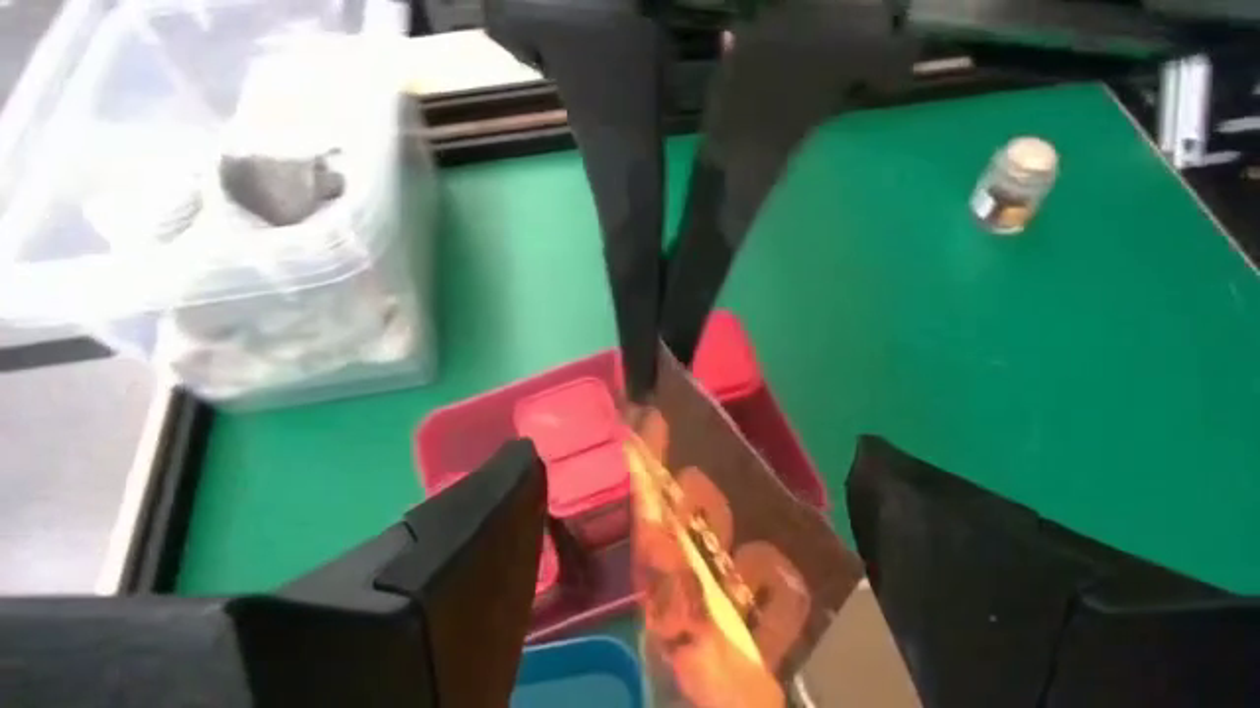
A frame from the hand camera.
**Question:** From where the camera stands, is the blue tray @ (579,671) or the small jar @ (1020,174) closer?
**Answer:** the blue tray

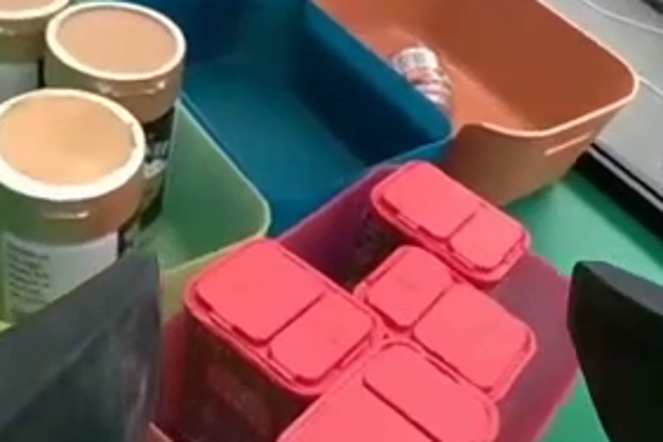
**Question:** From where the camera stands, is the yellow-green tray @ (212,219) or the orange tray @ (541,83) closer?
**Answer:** the yellow-green tray

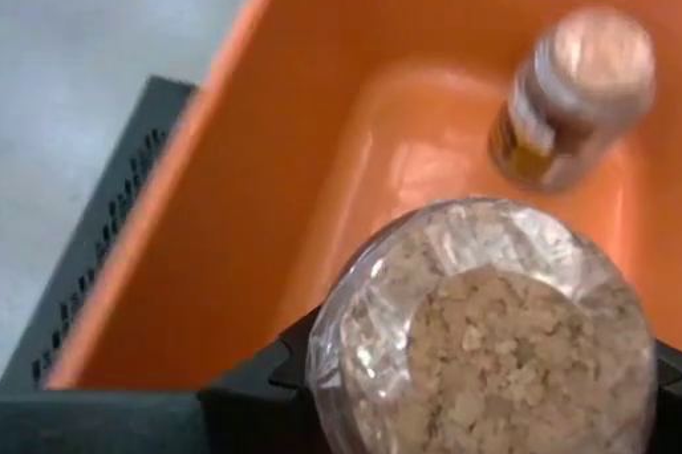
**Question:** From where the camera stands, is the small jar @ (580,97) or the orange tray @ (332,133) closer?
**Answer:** the small jar

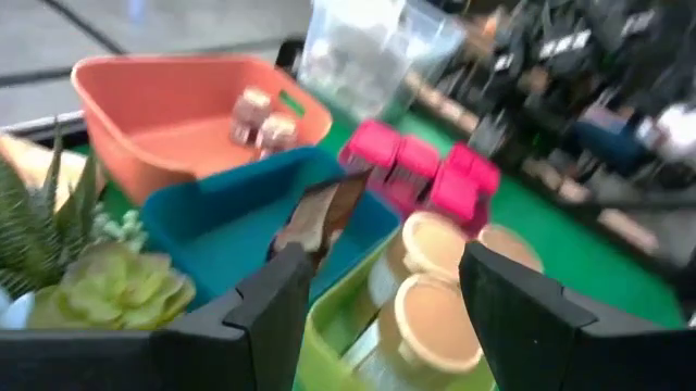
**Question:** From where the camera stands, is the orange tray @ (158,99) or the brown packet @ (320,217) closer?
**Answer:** the brown packet

